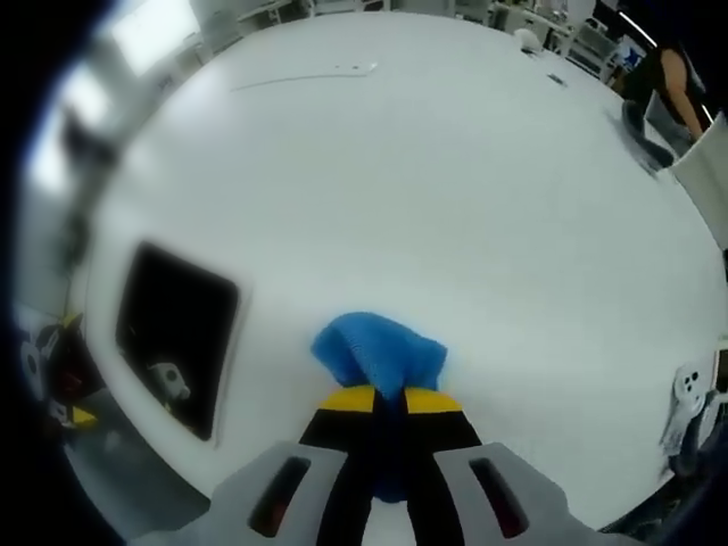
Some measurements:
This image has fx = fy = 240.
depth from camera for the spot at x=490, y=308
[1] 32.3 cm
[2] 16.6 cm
2
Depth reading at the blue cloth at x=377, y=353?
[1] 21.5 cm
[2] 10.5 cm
2
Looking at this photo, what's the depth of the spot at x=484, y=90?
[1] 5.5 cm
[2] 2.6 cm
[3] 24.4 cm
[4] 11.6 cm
3
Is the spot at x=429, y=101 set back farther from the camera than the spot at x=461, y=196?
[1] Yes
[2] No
1
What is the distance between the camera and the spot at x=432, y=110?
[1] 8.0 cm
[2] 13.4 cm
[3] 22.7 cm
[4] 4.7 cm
3
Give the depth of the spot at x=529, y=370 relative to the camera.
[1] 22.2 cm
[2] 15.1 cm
2
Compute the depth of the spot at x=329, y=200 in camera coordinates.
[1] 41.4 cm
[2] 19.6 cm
2
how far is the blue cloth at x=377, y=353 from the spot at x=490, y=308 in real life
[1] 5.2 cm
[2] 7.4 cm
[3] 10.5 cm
3
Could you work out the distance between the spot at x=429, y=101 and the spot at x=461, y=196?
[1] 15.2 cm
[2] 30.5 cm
1
